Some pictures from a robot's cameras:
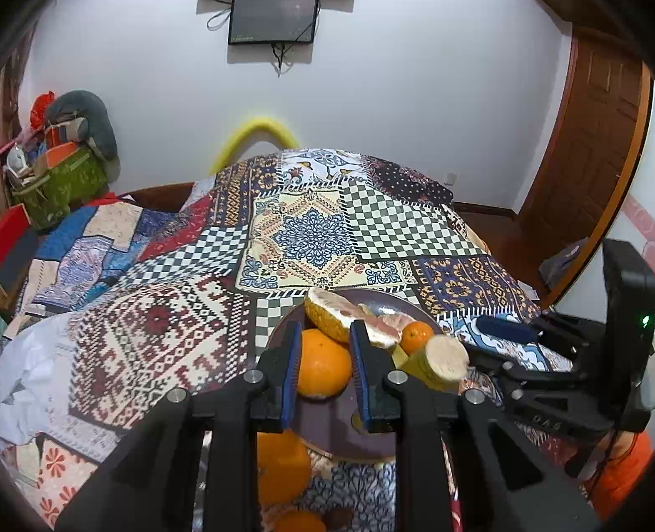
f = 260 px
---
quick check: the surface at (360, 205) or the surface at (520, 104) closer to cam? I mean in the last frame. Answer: The surface at (360, 205)
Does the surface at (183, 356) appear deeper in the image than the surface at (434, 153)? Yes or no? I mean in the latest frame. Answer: No
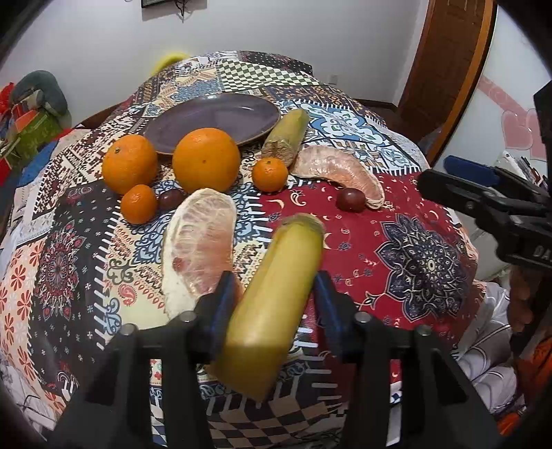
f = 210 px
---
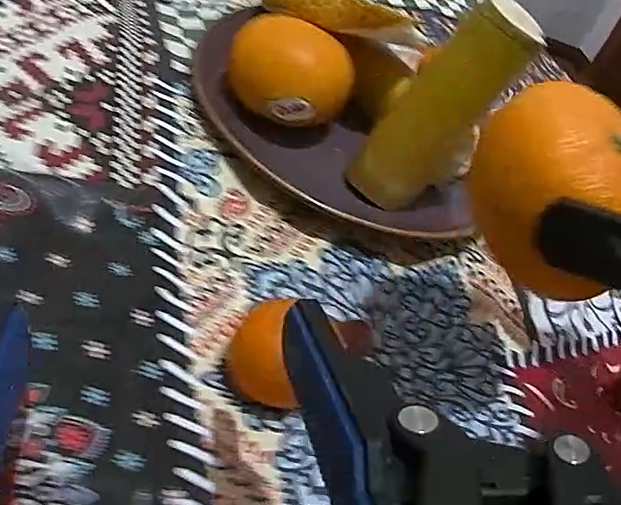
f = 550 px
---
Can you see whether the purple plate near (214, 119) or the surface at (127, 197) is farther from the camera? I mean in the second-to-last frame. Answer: The purple plate near (214, 119)
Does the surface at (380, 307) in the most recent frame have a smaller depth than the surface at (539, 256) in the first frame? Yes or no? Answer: Yes
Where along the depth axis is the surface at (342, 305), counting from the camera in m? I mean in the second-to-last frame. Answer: Approx. 0.085 metres
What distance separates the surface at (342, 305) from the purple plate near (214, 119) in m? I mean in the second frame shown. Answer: Approx. 0.300 metres
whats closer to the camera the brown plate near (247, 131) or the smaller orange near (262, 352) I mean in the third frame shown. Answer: The smaller orange
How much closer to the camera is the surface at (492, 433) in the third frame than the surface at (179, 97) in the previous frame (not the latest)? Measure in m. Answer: 0.182 metres
